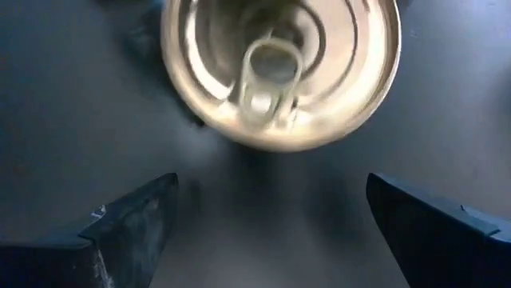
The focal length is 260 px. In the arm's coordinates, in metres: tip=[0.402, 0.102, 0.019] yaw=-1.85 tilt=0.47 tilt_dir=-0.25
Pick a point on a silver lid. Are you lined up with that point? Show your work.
Silver lid: at (284, 92)
Going straight down, the gripper lands at: (275, 185)
Gap right in the image ~ 0.002 m
Gap up in the image ~ 0.037 m
Image right, in the arm's axes = (cos(yaw), sin(yaw)) = (cos(-1.85), sin(-1.85)) = (-0.276, -0.961)
Image up, in the arm's axes = (-sin(yaw), cos(yaw)) = (0.961, -0.276)
Move = gap right * image right + gap up * image up = 0.002 * (-0.276, -0.961) + 0.037 * (0.961, -0.276) = (0.035, -0.012) m
Goal = tip + move = (0.402, 0.102) + (0.035, -0.012) = (0.437, 0.090) m
Distance to move = sqrt(0.035**2 + (-0.012)**2) = 0.037 m
Lined up (within 0.02 m)? 0.037 >= 0.02, so no
